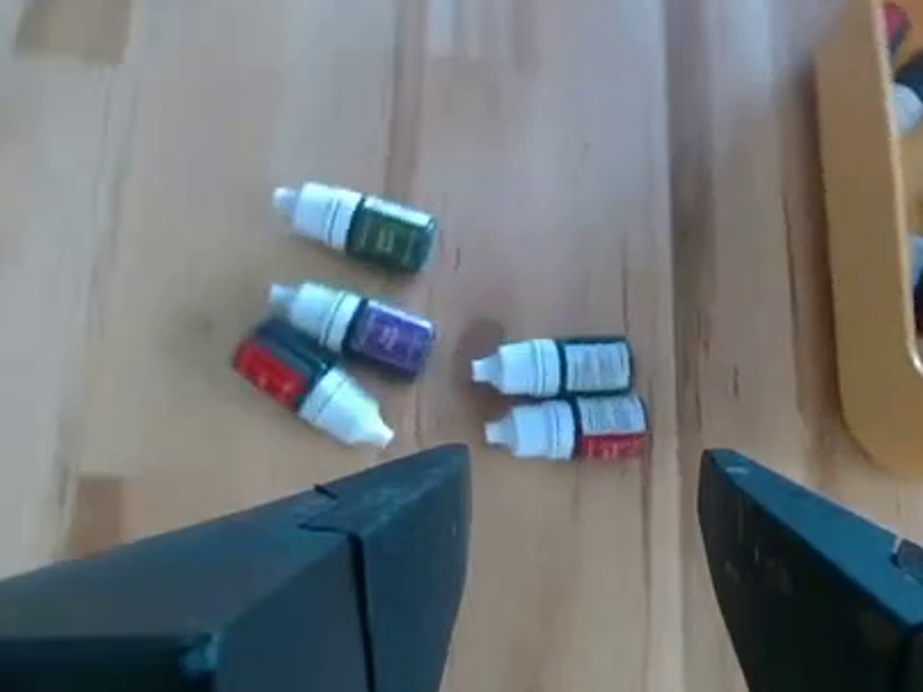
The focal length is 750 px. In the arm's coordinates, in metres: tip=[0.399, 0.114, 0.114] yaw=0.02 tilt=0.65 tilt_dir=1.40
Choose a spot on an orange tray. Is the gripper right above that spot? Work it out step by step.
Orange tray: pixel (878, 372)
Where the gripper would land: (500, 519)
Error right in the image ≈ 0.109 m
Error up in the image ≈ 0.043 m
Image right, in the arm's axes = (cos(yaw), sin(yaw)) = (cos(0.02), sin(0.02)) = (1.000, 0.020)
Image up, in the arm's axes = (-sin(yaw), cos(yaw)) = (-0.020, 1.000)
Move = error right × image right + error up × image up = 0.109 × (1.000, 0.020) + 0.043 × (-0.020, 1.000) = (0.108, 0.045) m
Goal = tip + move = (0.399, 0.114) + (0.108, 0.045) = (0.507, 0.159) m
Length of the move = √(0.108² + 0.045²) = 0.117 m
Lined up (within 0.02 m)? 0.117 ≥ 0.02, so no
